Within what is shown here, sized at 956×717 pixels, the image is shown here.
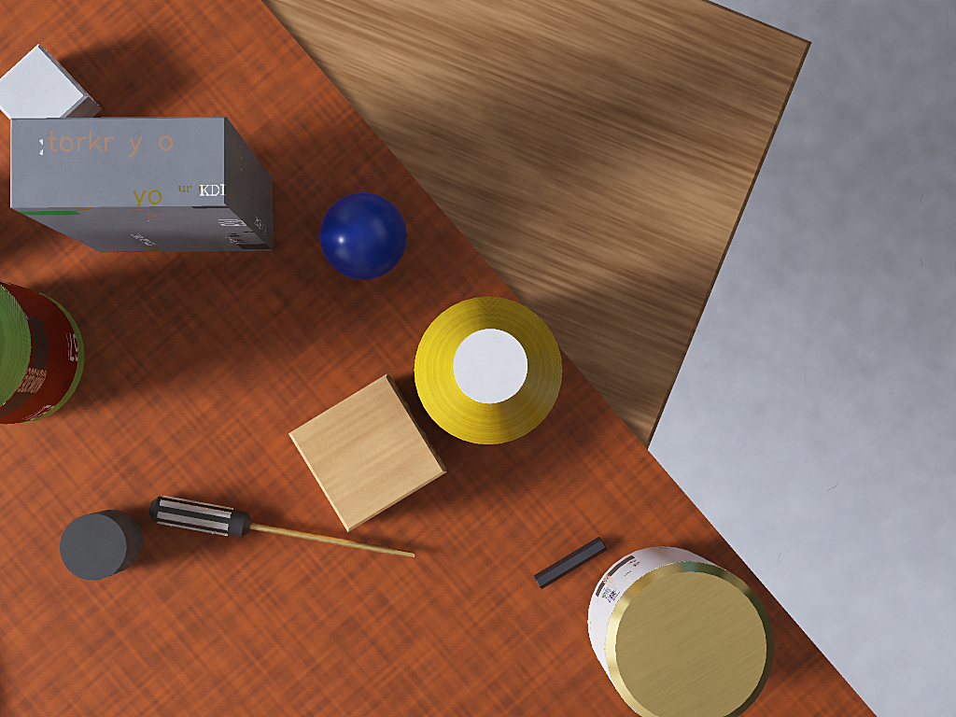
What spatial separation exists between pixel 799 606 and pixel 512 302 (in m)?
1.08

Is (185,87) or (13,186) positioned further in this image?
(185,87)

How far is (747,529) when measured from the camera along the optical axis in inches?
68.99

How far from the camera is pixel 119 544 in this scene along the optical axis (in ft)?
2.69

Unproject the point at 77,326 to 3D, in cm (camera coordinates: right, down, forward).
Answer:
(-20.0, -1.6, 86.6)

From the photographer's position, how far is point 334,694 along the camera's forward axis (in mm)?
861

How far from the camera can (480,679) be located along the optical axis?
0.86 meters

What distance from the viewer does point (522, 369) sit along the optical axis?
0.70m

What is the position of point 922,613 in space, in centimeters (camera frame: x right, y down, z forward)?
(44.9, 25.8, 175.1)

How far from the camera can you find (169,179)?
0.69m

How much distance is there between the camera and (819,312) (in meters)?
1.76

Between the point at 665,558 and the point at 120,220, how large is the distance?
0.933 feet

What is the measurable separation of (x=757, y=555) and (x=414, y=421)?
1002 mm

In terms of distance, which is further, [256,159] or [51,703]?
[51,703]

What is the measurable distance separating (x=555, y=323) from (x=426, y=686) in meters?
0.19

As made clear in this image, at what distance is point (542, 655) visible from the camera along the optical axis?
86.3cm

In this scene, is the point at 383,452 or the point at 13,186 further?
the point at 383,452
